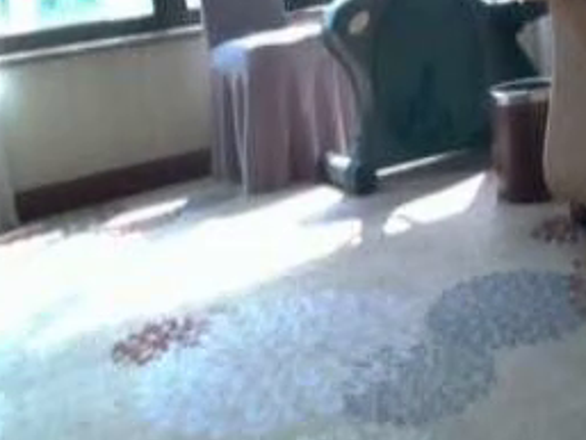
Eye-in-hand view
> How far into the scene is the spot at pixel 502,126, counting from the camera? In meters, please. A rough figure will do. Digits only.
2.13
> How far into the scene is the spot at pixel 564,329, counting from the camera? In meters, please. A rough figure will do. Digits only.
1.35
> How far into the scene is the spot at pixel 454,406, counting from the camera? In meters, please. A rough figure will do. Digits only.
1.19
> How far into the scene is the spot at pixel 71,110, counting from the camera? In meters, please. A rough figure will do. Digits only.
3.23
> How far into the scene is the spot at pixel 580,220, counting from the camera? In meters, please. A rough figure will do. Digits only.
1.88
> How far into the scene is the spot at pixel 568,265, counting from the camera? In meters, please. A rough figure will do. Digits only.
1.62
